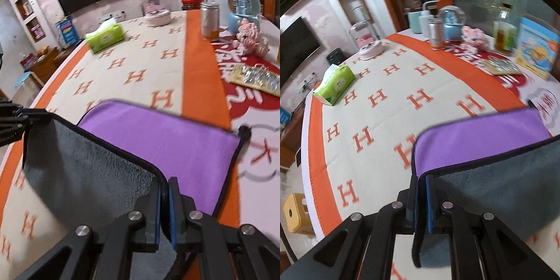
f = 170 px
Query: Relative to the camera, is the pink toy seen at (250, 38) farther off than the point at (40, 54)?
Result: No.
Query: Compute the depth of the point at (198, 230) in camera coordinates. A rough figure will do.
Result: Approx. 7 cm.
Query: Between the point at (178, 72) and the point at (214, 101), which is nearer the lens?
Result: The point at (214, 101).
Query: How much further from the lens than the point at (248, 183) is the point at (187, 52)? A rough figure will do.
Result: Approx. 19 cm.
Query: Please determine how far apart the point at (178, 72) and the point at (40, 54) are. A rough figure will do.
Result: Approx. 248 cm.
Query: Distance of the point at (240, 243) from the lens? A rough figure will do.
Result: Approx. 6 cm.
